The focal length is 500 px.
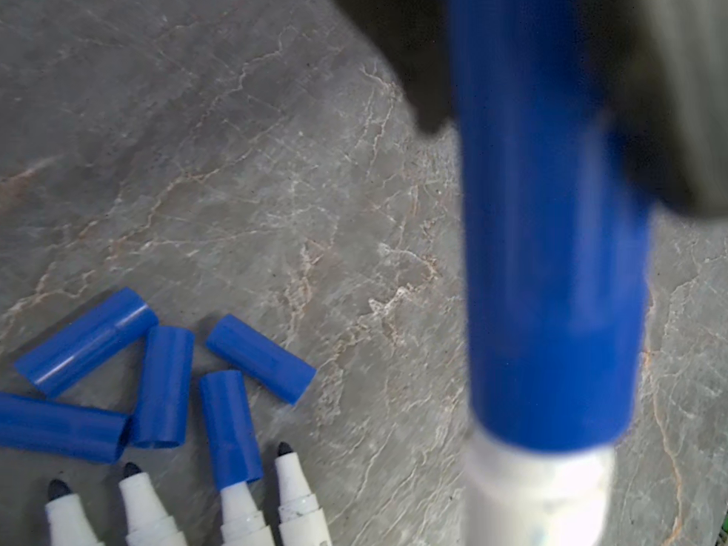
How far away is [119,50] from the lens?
0.226 meters

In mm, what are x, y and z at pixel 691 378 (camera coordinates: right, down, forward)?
(183, 54, 242)

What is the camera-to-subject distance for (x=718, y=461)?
22.5cm

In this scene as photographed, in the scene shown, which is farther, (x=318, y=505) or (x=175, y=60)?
(x=175, y=60)

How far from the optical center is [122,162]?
0.209 m

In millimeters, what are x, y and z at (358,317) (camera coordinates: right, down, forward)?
(0, 17, 207)

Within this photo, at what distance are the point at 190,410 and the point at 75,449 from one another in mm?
30

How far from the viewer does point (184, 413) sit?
0.171m

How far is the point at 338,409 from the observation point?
19.1 centimetres

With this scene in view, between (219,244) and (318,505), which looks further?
(219,244)

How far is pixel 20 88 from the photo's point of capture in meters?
0.211

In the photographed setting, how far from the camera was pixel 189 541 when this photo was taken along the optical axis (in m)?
0.165

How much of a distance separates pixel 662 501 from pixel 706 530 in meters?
0.032

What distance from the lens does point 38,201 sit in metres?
0.197

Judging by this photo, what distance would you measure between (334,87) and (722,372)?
25.6 cm

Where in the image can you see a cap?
(546, 242)

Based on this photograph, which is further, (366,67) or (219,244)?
(366,67)

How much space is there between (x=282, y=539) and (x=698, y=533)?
19.8cm

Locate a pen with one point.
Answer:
(535,504)
